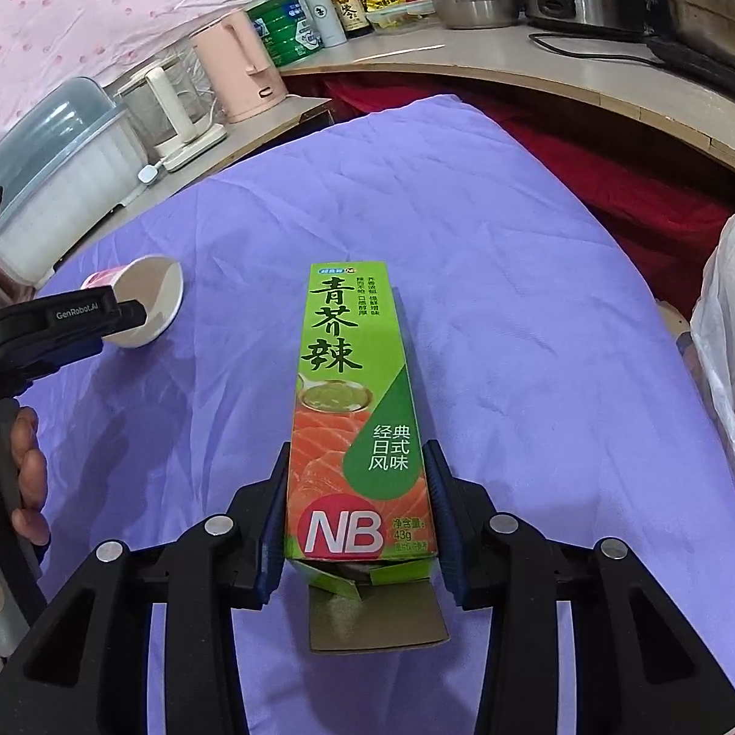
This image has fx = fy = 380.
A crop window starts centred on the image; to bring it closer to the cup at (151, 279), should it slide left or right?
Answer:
left
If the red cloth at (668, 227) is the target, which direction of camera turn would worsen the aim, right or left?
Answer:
left
